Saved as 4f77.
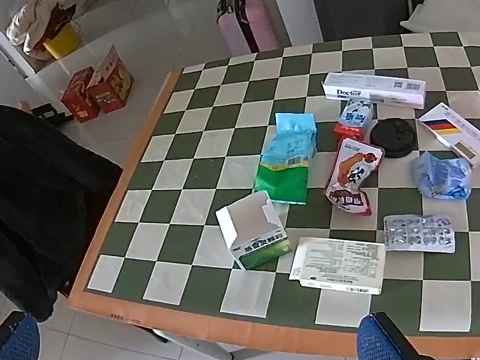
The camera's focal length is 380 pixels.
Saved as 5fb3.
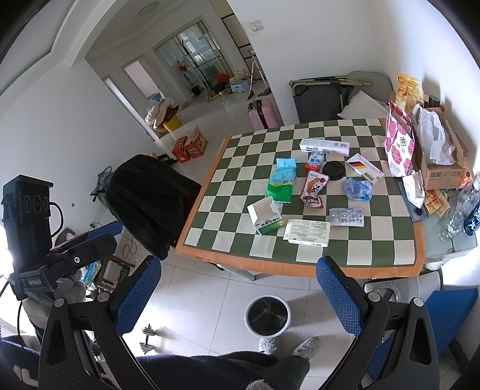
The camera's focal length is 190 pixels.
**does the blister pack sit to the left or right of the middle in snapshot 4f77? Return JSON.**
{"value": "right"}

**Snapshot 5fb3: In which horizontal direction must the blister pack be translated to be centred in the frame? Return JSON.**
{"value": "left"}

